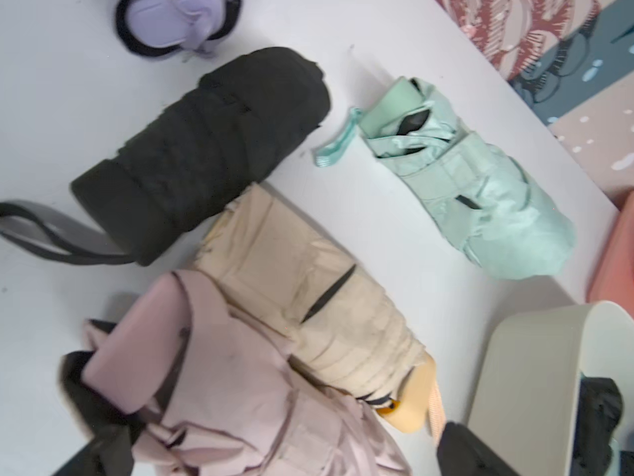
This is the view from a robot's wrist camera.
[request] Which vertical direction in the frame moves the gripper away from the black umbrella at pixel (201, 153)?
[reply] down
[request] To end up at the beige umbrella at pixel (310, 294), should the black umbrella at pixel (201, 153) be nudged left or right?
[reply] right
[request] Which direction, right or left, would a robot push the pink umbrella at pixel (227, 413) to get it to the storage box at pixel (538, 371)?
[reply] right
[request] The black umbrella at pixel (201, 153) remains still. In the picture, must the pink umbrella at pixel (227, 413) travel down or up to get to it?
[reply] up
